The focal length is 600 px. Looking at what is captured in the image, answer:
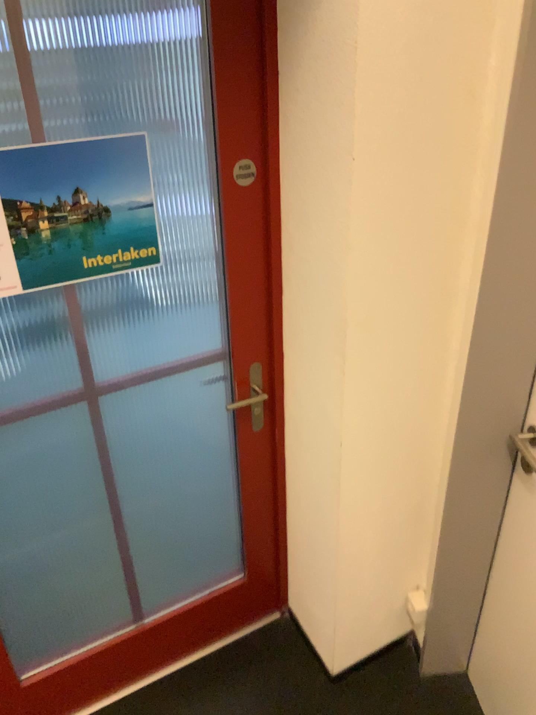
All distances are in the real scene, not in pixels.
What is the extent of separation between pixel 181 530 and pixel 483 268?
1161 mm

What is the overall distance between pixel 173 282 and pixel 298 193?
1507 mm

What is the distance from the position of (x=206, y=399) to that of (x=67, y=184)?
70 cm

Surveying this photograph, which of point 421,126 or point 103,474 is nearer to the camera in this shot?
point 421,126

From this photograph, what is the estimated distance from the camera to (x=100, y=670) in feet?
6.16

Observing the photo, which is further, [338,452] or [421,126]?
[338,452]

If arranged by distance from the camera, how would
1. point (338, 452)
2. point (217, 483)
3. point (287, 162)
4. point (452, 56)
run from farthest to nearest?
point (217, 483) → point (338, 452) → point (287, 162) → point (452, 56)

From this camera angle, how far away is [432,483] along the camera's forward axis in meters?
1.72

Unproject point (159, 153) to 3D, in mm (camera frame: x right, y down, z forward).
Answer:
(-234, -426, 1303)

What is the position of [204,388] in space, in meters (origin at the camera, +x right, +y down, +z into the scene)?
(-0.18, 0.11, 1.68)

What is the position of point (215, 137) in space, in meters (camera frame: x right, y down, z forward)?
(-0.12, -0.48, 1.34)

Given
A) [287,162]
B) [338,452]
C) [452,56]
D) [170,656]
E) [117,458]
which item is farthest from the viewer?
[170,656]

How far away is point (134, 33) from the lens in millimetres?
1205

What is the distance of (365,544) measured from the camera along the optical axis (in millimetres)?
1721

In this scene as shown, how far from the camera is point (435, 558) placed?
1732 mm

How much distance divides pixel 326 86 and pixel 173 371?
0.81m

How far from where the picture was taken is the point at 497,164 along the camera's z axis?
3.85ft

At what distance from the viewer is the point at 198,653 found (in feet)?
6.76

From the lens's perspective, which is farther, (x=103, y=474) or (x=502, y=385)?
(x=103, y=474)

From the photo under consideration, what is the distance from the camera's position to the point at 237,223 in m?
1.45

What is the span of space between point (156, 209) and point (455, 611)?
1477mm

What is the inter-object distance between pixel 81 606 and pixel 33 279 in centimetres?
152

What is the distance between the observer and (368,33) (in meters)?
1.04
